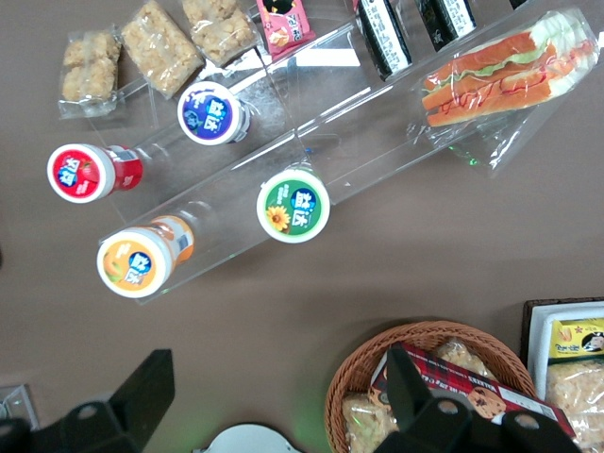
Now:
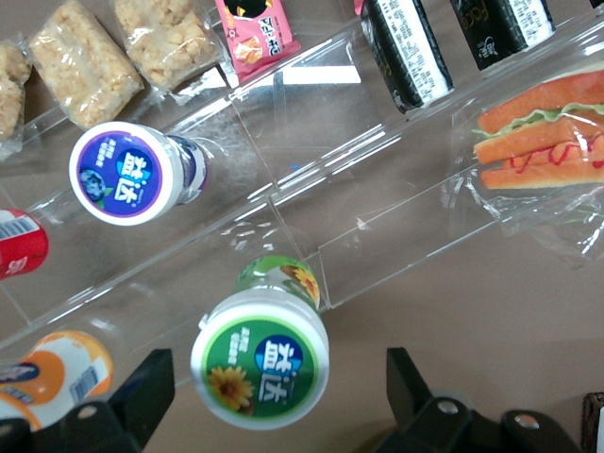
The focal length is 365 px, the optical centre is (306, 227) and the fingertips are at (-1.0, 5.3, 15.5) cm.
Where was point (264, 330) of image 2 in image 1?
[295, 185]
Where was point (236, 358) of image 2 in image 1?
[281, 201]
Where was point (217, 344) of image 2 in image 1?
[271, 193]
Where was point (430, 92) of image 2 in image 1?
[397, 65]
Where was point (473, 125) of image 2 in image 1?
[422, 86]
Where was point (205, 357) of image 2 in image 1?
[265, 200]
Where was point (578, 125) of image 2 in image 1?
[471, 82]
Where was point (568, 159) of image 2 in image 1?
[467, 102]
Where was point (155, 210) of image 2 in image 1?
[226, 137]
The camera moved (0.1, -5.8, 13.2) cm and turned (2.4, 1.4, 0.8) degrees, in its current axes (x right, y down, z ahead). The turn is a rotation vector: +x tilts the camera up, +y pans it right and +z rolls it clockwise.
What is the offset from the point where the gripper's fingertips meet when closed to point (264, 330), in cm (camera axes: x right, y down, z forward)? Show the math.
Match in image 1: (295, 185)
Lens distortion: small
Without the rotation = (295, 185) rotated by (-2.4, -1.4, -0.8) degrees = (286, 201)
Parallax in y = 201 − 330 = -129 px
Pixels from centre = 201 − 227 = -26 px
Depth = (focal length × move down − pixels from centre × move ahead) / parallax = (365 × (-5.8) − (-26) × 13.2) / (-129) = (-2117 − (-343.2)) / (-129) = -1773.8 / (-129) = 13.8 cm
Right of the camera = (x − centre x) × depth / focal length = (264 − 306) × 13.8 / 365 = -1.6 cm
Down from the camera = (y − centre y) × depth / focal length = (330 − 227) × 13.8 / 365 = 3.9 cm
From the fingertips = (right, down, depth) − fingertips = (-1.6, 3.9, 13.8) − (-1.0, 5.3, 15.5) = (-0.6, -1.4, -1.7) cm
Between the fingers? maybe
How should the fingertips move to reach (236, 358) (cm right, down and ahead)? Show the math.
Match in image 1: (281, 201)
Lens distortion: small
Without the rotation = (281, 201) rotated by (-2.4, -1.4, -0.8) degrees = (272, 217)
Parallax in y = 217 − 358 = -141 px
Pixels from centre = 217 − 227 = -10 px
Depth = (focal length × move down − pixels from centre × move ahead) / parallax = (365 × (-5.8) − (-10) × 13.2) / (-141) = (-2117 − (-132)) / (-141) = -1985 / (-141) = 14.1 cm
Right of the camera = (x − centre x) × depth / focal length = (236 − 306) × 14.1 / 365 = -2.7 cm
Down from the camera = (y − centre y) × depth / focal length = (358 − 227) × 14.1 / 365 = 5.1 cm
From the fingertips = (right, down, depth) − fingertips = (-2.7, 5.1, 14.1) − (-1.0, 5.3, 15.5) = (-1.7, -0.2, -1.4) cm
Between the fingers? yes
